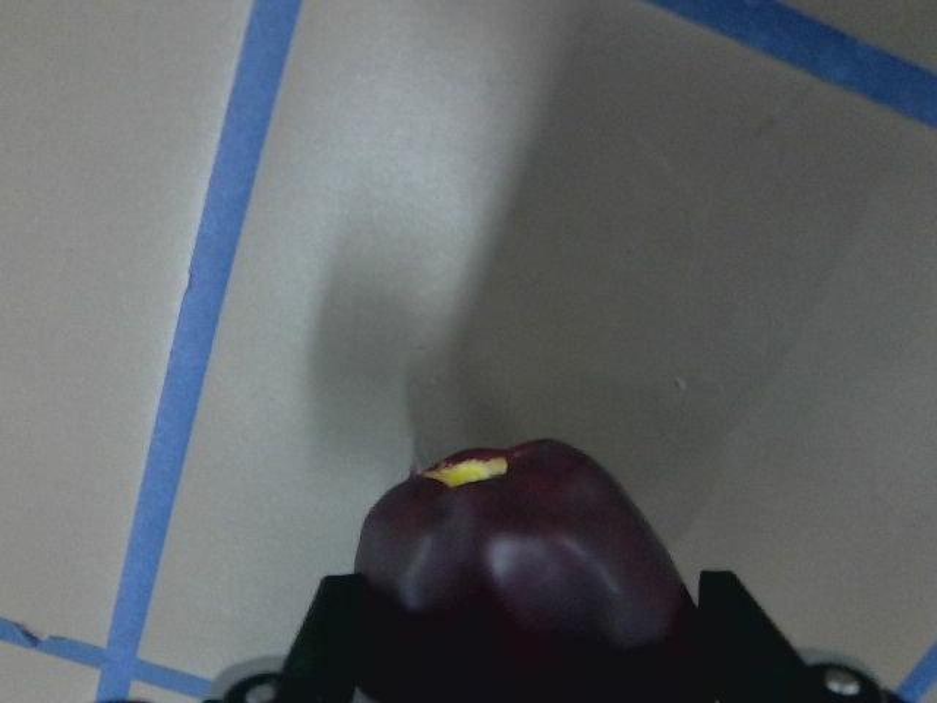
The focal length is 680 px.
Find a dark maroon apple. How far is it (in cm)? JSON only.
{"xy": [524, 585], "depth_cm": 13.0}
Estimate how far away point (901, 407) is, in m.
0.189
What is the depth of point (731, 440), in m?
0.194
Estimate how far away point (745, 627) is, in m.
0.124
